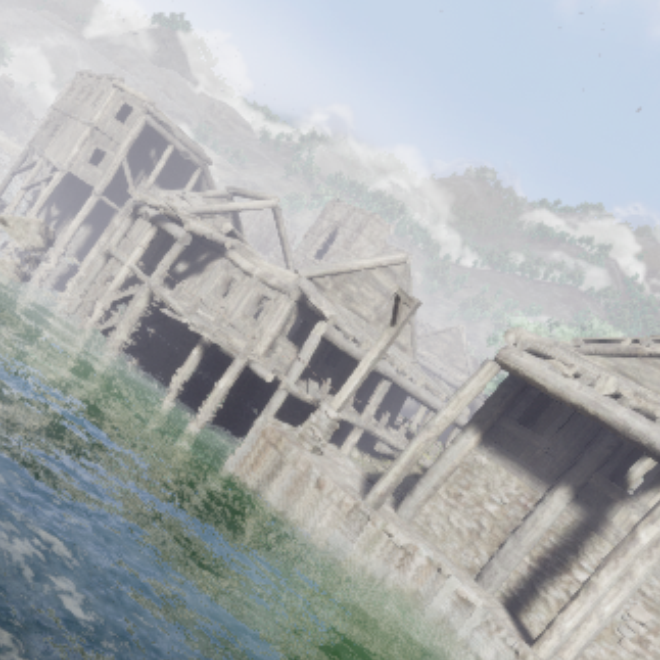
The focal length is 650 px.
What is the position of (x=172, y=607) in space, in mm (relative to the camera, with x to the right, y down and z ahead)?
(-2042, 3608, 7916)

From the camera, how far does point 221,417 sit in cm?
2159

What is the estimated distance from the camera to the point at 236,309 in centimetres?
2515

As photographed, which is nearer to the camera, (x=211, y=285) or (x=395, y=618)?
(x=395, y=618)

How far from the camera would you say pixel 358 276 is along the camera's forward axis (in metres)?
26.0

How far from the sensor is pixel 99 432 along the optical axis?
12.8m

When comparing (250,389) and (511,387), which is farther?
(250,389)

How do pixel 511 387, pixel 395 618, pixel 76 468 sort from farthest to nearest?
pixel 511 387
pixel 395 618
pixel 76 468

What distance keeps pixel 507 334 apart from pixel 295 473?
594 cm

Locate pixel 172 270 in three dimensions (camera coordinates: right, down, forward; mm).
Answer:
(-7103, -2559, 28734)

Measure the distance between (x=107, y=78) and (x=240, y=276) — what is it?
18926 mm

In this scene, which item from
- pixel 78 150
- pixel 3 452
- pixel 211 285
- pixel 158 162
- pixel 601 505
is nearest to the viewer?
pixel 3 452

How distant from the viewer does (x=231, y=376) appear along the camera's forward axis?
20.3 meters

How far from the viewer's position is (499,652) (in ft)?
42.1

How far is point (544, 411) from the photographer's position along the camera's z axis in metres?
19.4

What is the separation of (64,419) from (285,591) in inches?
209

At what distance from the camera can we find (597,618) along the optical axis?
48.1 ft

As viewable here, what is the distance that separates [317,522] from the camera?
50.7 ft

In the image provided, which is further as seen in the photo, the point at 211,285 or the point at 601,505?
the point at 211,285

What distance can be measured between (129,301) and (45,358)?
11.8 metres

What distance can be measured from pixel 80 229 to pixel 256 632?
115ft

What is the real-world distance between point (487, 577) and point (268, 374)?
8.71 m

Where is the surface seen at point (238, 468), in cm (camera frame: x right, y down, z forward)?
(-251, 374, 1700)
